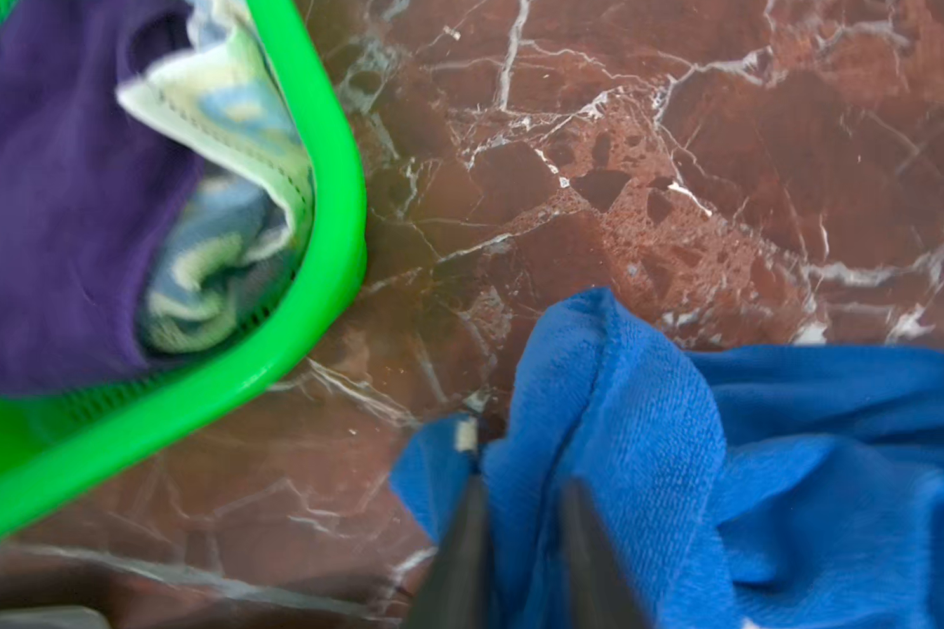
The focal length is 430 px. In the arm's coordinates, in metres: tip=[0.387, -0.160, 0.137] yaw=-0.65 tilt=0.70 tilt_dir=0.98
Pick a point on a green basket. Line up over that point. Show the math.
Green basket: at (57, 456)
Where the gripper would land: (524, 507)
Offset right in the picture ~ -0.145 m
Offset up in the picture ~ 0.004 m
Picture right, in the arm's axes = (cos(yaw), sin(yaw)) = (cos(-0.65), sin(-0.65)) = (0.796, -0.605)
Picture up, in the arm's axes = (-sin(yaw), cos(yaw)) = (0.605, 0.796)
Move = offset right * picture right + offset up * picture up = -0.145 * (0.796, -0.605) + 0.004 * (0.605, 0.796) = (-0.113, 0.091) m
New position = tip + move = (0.387, -0.160) + (-0.113, 0.091) = (0.274, -0.069) m
Length of the move = sqrt((-0.113)**2 + 0.091**2) = 0.145 m
Lined up before the move (within 0.02 m)? 0.145 >= 0.02, so no
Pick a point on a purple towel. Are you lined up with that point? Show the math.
Purple towel: at (61, 188)
Where the gripper would land: (524, 507)
Offset right in the picture ~ -0.184 m
Offset up in the picture ~ 0.093 m
Picture right, in the arm's axes = (cos(yaw), sin(yaw)) = (cos(-0.65), sin(-0.65)) = (0.796, -0.605)
Picture up, in the arm's axes = (-sin(yaw), cos(yaw)) = (0.605, 0.796)
Move = offset right * picture right + offset up * picture up = -0.184 * (0.796, -0.605) + 0.093 * (0.605, 0.796) = (-0.090, 0.185) m
New position = tip + move = (0.387, -0.160) + (-0.090, 0.185) = (0.297, 0.025) m
Length of the move = sqrt((-0.090)**2 + 0.185**2) = 0.206 m
Lined up (within 0.02 m)? 0.206 >= 0.02, so no
